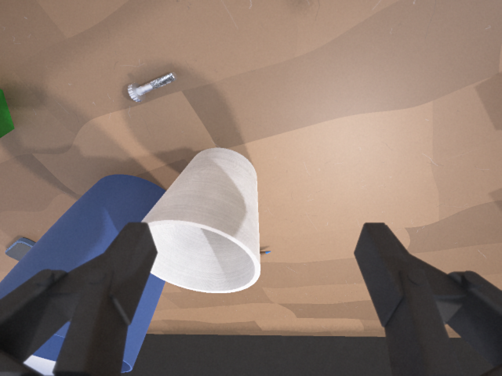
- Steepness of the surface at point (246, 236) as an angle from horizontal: 82°
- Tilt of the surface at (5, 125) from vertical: 0°
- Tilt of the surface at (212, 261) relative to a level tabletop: 81°
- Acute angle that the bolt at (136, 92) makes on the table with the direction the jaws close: 22°
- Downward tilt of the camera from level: 46°
